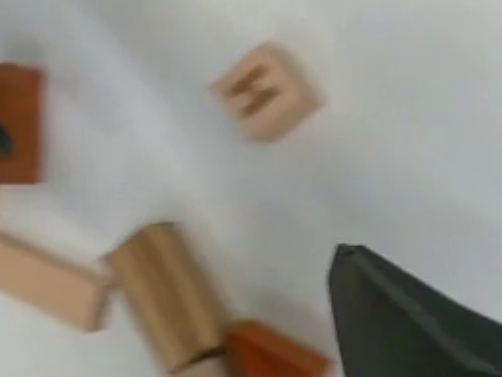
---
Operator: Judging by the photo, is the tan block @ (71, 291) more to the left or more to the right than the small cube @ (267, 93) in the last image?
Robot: Left
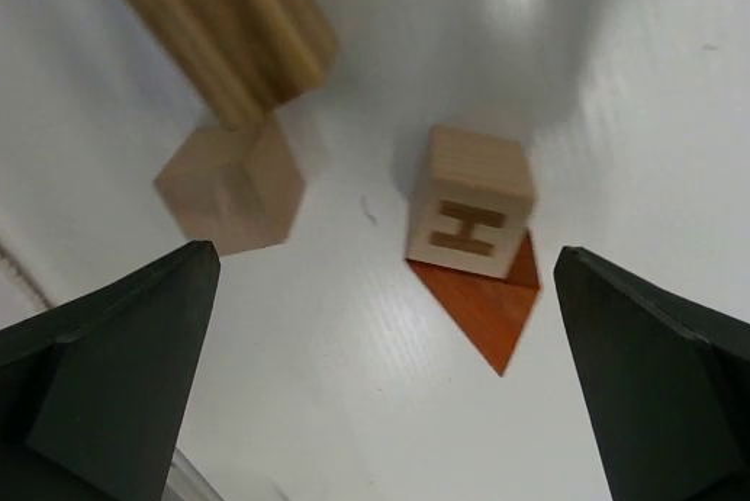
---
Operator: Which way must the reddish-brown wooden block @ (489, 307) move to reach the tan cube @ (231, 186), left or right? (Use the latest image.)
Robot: Left
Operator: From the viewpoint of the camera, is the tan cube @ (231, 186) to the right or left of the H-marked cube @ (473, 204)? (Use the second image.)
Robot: Left
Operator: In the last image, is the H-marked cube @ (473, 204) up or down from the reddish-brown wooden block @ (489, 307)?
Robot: Up
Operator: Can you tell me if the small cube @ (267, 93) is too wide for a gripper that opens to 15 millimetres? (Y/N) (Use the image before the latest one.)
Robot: Y
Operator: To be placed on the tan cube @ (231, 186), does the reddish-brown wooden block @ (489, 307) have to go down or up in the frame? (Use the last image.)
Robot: Up
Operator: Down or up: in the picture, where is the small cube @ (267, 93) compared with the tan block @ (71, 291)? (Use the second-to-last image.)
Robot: Up
